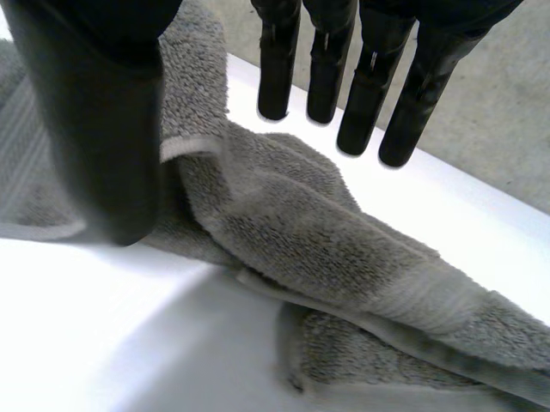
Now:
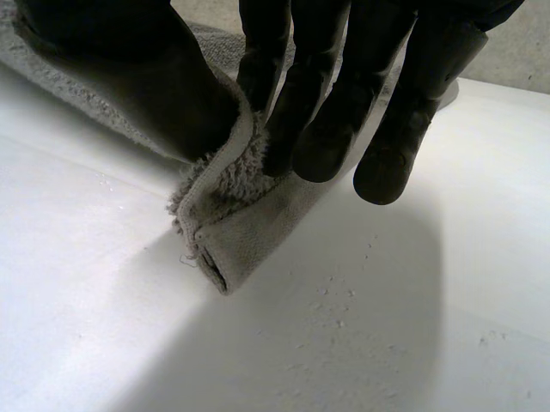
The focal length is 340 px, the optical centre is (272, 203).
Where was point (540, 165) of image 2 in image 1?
[491, 263]
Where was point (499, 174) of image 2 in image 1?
[457, 264]
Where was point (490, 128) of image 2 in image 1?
[462, 221]
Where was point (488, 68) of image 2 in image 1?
[477, 165]
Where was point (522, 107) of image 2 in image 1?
[494, 207]
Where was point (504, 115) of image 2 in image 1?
[478, 211]
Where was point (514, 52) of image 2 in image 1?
[500, 159]
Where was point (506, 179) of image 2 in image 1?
[461, 269]
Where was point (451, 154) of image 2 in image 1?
[425, 237]
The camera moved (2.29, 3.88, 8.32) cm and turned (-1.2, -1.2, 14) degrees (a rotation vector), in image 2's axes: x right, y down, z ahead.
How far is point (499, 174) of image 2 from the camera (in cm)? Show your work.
In image 1: (457, 264)
Lens distortion: small
Corrected for the turn = (457, 264) rotated by (1.2, 1.2, -14) degrees = (474, 210)
Shift in y = 210 − 174 = 36 px
Pixels from centre = 210 − 203 = 7 px
Depth = (focal length × move down − pixels from centre × move ahead) ÷ shift = (340 × 3.88 − 7 × 8.32) ÷ 36 = (1319.2 − 58.24) ÷ 36 = 1260.96 ÷ 36 = 35.0 cm
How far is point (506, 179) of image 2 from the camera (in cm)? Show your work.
In image 1: (461, 269)
Lens distortion: small
Corrected for the turn = (461, 269) rotated by (1.2, 1.2, -14) degrees = (480, 214)
Shift in y = 214 − 179 = 35 px
Pixels from centre = 214 − 203 = 11 px
Depth = (focal length × move down − pixels from centre × move ahead) ÷ shift = (340 × 3.88 − 11 × 8.32) ÷ 35 = (1319.2 − 91.52) ÷ 35 = 1227.68 ÷ 35 = 35.1 cm
